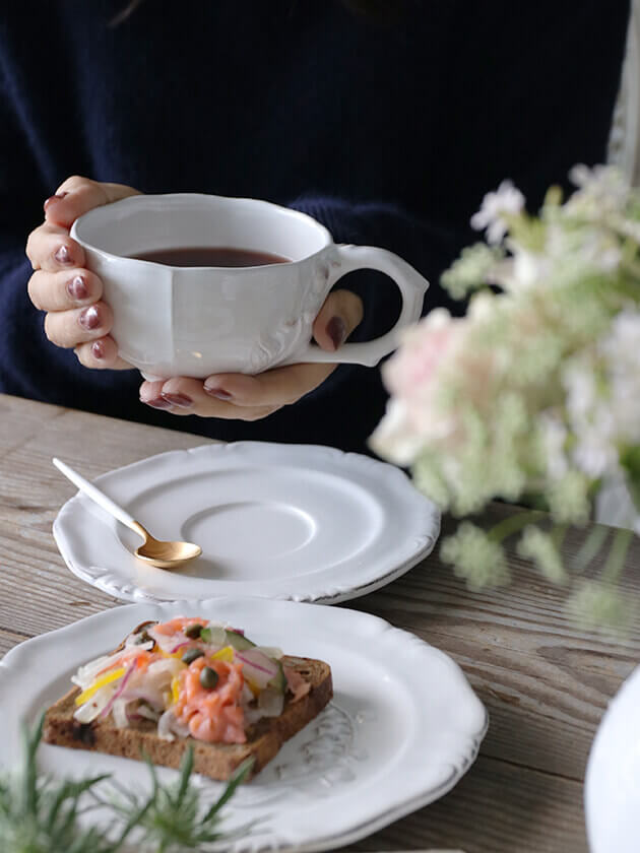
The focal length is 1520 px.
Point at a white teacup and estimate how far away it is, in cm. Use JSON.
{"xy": [227, 297], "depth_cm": 68.5}
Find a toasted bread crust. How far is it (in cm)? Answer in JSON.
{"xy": [201, 749], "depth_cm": 57.9}
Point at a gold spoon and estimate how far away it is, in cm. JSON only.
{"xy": [150, 543], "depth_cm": 74.2}
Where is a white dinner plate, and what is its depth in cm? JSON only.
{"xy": [254, 524], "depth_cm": 78.1}
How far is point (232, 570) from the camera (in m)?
0.735
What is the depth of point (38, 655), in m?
0.640
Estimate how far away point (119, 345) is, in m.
0.731
